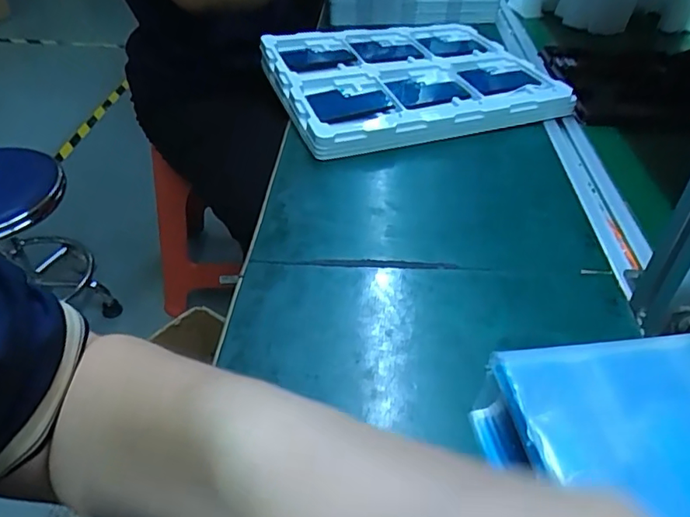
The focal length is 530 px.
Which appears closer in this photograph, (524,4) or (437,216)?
(437,216)

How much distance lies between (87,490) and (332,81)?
51.5 centimetres

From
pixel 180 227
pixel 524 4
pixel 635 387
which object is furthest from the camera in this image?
pixel 180 227

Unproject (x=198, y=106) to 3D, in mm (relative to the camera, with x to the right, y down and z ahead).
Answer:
(-283, -293, 1029)

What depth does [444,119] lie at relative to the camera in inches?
22.93

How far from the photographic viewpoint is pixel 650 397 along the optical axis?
289 mm

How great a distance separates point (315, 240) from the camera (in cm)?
45.8

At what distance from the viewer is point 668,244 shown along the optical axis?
0.352 meters

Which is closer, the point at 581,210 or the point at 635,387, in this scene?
the point at 635,387

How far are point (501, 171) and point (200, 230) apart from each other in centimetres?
120.0

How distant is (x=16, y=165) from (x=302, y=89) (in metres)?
0.887

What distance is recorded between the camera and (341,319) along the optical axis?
1.297 feet

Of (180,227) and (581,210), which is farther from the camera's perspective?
(180,227)

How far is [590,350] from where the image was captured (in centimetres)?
31.7

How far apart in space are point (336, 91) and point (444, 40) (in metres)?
0.276

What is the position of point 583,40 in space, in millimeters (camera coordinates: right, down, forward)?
(372, -340, 832)

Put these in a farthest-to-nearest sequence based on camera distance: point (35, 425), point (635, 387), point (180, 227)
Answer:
point (180, 227) → point (635, 387) → point (35, 425)

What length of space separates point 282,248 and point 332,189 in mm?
95

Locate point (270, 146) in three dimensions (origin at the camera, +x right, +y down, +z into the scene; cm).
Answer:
(-14.7, -22.0, 104.6)

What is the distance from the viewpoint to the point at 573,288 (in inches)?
16.45

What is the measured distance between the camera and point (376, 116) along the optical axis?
58.5cm

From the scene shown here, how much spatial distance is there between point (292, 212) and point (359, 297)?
120 millimetres

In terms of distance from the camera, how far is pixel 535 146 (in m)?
0.588
